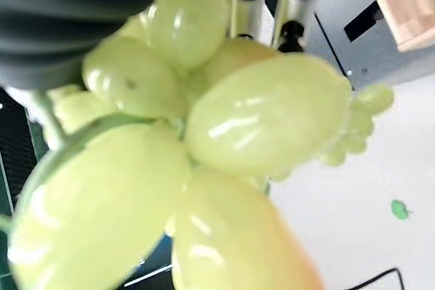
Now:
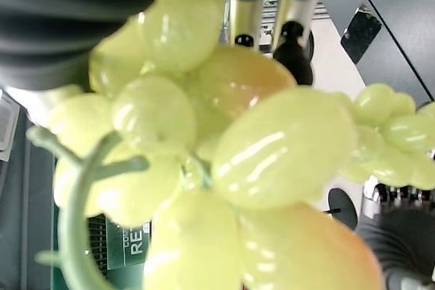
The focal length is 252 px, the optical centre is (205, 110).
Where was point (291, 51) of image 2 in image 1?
on the gripper
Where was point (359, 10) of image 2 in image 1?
out of view
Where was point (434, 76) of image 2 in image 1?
[334, 26]
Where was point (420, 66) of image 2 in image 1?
[323, 18]
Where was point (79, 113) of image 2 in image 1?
moved
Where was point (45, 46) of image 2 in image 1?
on the gripper
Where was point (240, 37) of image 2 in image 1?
on the gripper
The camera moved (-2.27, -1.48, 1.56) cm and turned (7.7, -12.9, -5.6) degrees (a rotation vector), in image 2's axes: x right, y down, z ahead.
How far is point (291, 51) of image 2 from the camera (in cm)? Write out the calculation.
Same point in image 1: it moves with the camera, so can't triangulate
Depth by eye ≈ 10.8 cm
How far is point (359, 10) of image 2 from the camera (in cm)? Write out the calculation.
Same point in image 1: out of view, so can't triangulate
Depth by eye ≈ 75.8 cm
